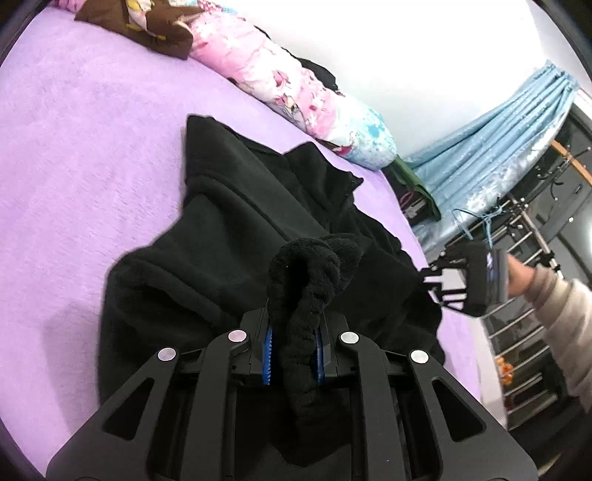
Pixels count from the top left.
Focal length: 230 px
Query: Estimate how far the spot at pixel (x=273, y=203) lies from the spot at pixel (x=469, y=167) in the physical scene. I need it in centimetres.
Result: Approximately 138.0 centimetres.
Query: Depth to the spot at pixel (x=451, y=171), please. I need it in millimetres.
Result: The depth is 1111 millimetres.
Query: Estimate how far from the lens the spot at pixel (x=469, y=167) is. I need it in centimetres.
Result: That's 100.6 centimetres.
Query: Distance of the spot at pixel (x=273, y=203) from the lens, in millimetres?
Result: Close to 233 millimetres.
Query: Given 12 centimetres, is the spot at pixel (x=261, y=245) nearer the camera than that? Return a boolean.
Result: false
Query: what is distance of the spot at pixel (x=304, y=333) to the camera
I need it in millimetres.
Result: Estimated at 83 millimetres.
